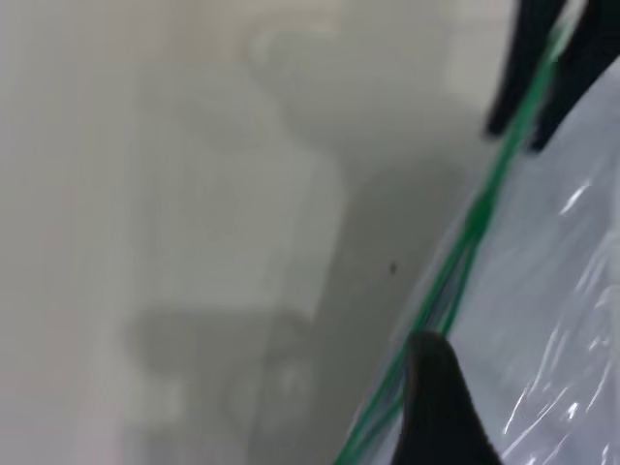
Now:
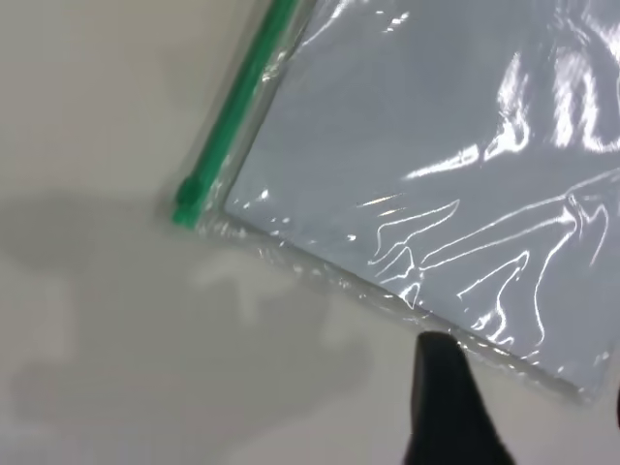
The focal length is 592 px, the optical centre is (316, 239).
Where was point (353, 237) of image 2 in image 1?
out of view
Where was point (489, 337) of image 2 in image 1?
out of view
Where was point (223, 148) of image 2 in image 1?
out of view
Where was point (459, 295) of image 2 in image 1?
out of view
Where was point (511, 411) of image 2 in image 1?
out of view
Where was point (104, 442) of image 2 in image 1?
out of view
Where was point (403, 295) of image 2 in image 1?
out of view
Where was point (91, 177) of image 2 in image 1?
out of view
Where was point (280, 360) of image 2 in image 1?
out of view
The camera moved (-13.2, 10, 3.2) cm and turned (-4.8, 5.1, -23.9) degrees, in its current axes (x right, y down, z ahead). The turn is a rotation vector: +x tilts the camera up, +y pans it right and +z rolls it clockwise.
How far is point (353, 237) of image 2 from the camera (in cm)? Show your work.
In image 1: out of view, so can't triangulate
Depth ≈ 28.4 cm
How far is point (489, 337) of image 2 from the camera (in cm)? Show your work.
In image 1: out of view, so can't triangulate
Depth ≈ 30.9 cm
